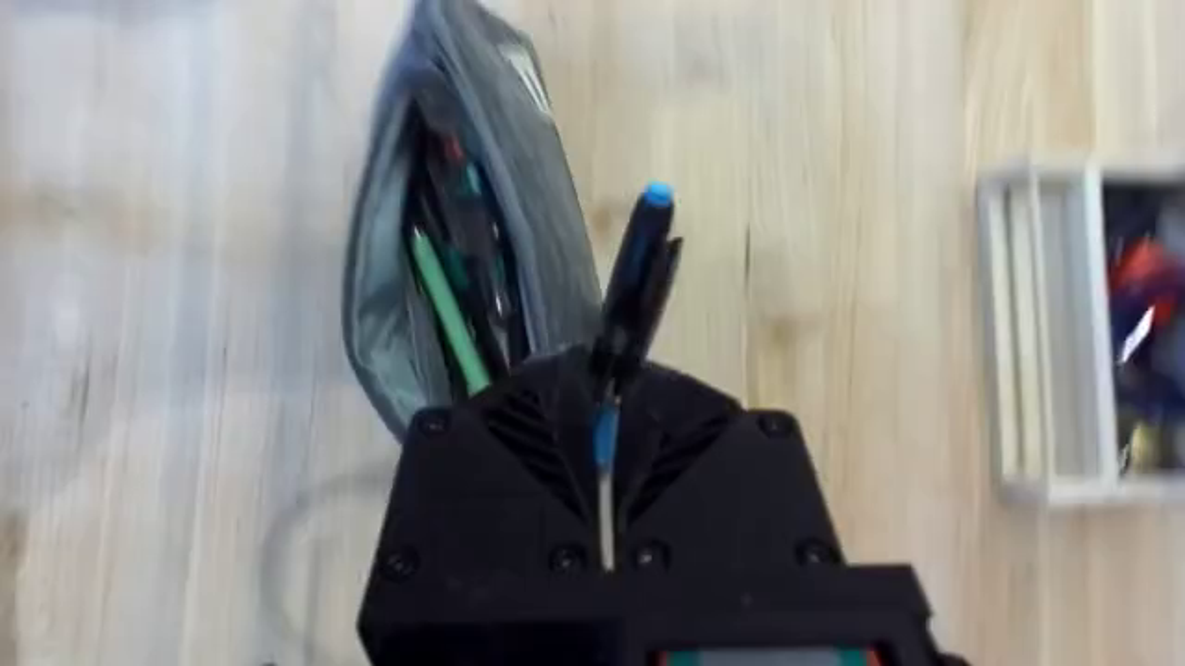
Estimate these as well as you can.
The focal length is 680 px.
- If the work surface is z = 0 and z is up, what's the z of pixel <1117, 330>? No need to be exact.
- Around 1 inch
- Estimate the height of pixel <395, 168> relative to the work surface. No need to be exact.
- Around 3 inches
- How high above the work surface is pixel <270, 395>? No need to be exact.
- Around 0 inches
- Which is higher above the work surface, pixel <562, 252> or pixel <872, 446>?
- Pixel <562, 252>
